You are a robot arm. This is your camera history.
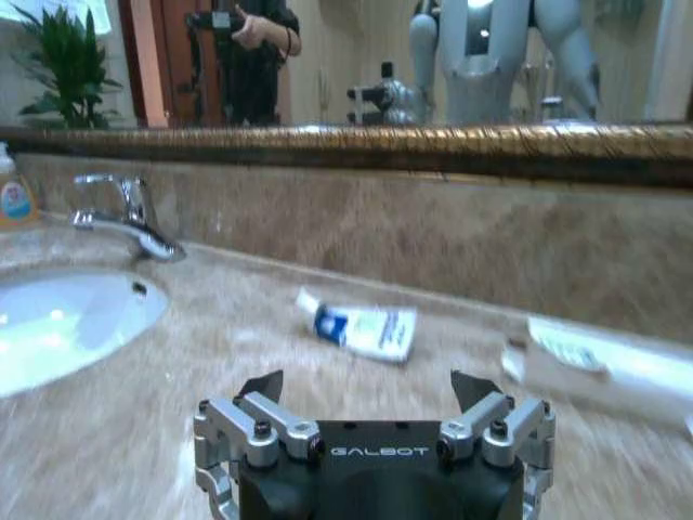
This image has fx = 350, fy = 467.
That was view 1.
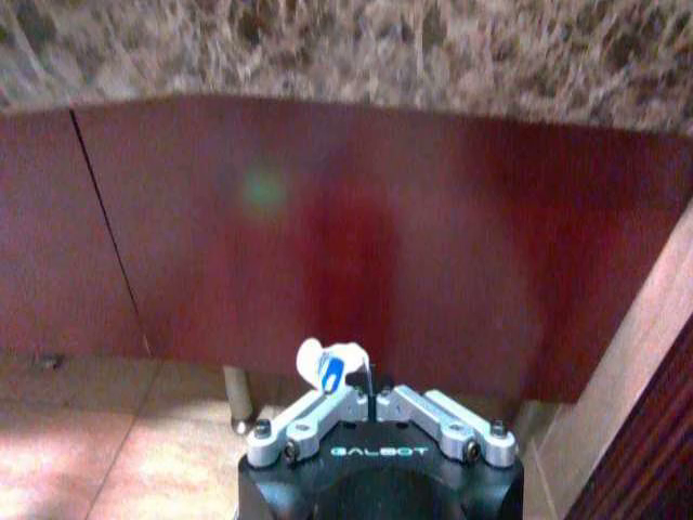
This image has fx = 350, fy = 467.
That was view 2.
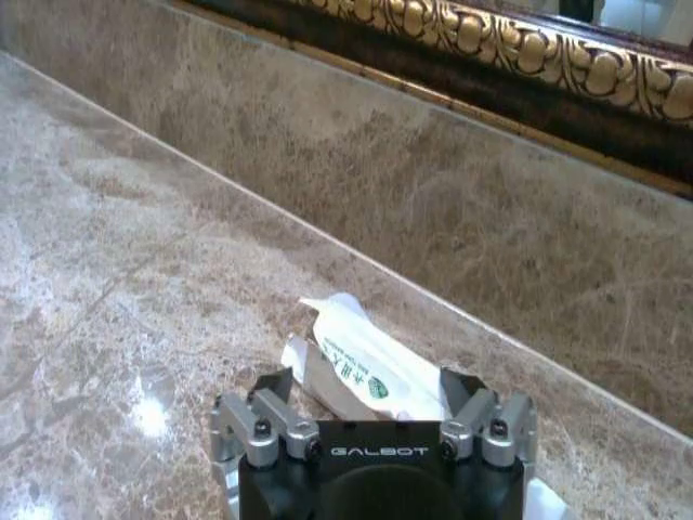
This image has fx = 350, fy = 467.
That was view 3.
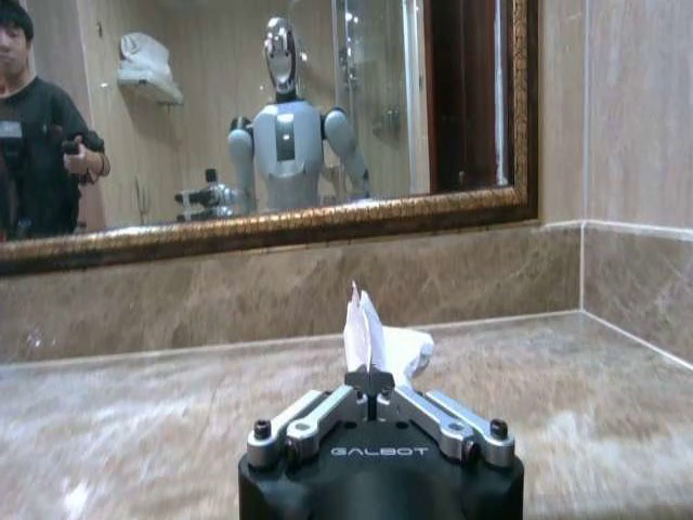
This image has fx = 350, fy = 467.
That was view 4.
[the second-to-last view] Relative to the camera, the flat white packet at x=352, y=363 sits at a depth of 22.0 centimetres.
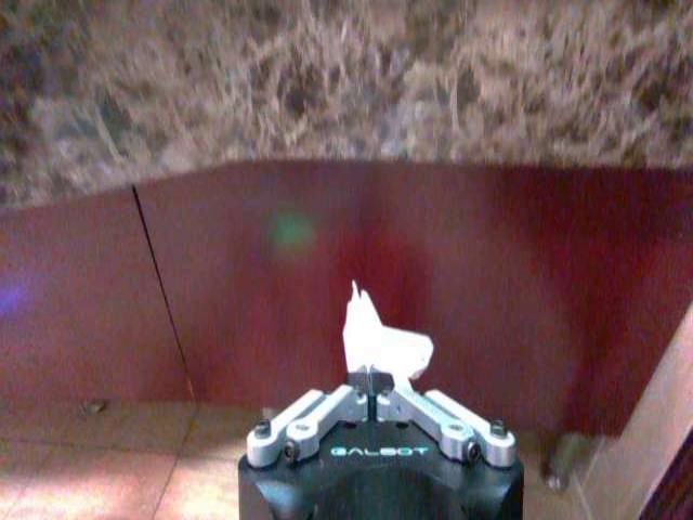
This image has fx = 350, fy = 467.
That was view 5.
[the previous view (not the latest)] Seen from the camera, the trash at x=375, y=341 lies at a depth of 24.4 centimetres.
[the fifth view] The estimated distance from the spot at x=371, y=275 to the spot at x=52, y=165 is 36.4 centimetres.
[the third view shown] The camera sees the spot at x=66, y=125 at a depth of 44.8 centimetres.
